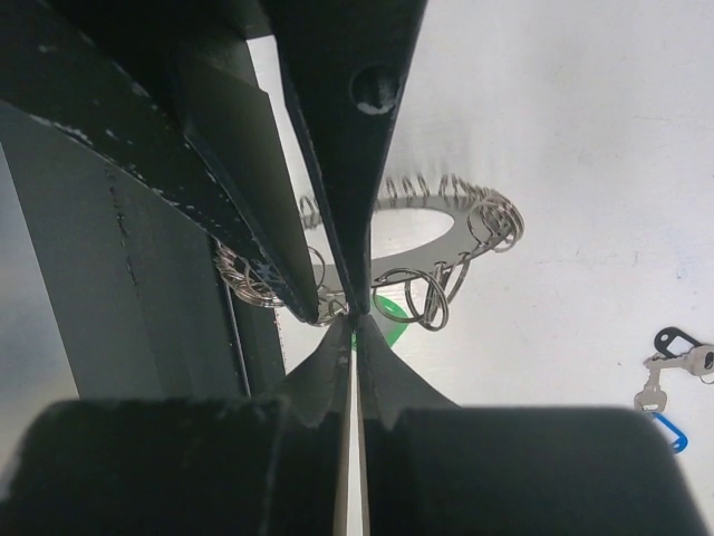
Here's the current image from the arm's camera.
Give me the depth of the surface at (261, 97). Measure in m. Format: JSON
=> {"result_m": 0.109}
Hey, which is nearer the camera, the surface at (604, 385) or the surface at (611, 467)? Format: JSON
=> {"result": "surface at (611, 467)"}
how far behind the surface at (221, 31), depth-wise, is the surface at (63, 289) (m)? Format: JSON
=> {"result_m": 0.228}
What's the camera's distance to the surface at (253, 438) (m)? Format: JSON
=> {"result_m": 0.032}
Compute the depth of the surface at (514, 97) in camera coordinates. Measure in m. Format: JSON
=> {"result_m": 0.285}
